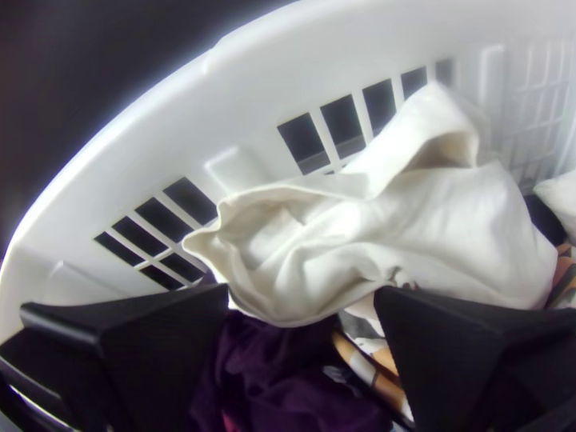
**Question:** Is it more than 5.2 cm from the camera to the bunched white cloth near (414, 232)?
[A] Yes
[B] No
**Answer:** [A]

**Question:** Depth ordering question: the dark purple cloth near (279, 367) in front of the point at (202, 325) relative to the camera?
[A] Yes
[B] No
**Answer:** [B]

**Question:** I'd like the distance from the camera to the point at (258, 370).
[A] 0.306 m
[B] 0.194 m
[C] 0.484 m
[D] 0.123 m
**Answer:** [D]

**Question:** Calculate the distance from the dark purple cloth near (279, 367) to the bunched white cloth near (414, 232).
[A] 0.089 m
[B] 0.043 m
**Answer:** [A]

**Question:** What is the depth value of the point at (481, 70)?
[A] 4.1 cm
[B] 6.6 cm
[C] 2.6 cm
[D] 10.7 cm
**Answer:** [D]

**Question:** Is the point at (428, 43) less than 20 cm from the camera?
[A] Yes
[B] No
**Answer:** [A]

